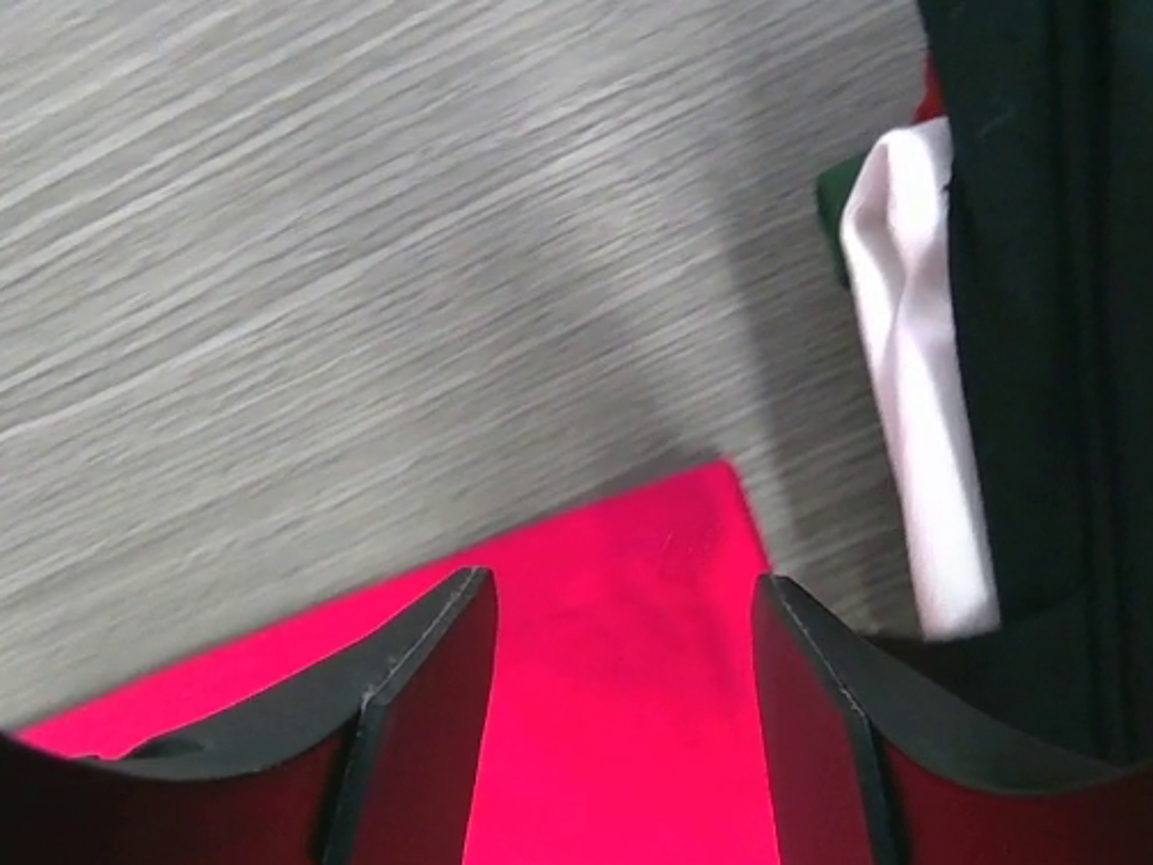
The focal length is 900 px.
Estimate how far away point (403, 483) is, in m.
0.192
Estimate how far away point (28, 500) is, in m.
0.199
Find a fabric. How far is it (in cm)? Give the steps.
Location: (893, 229)
Edge pixels: (890, 133), (941, 636)
Apparent size = √((941 - 890)² + (636 - 133)²) = 506 px
Actual size ≈ 7.2 cm
Depth = focal length × actual size / apparent size = 900 × 7.2 / 506 = 12.8 cm
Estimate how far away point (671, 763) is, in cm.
19.4
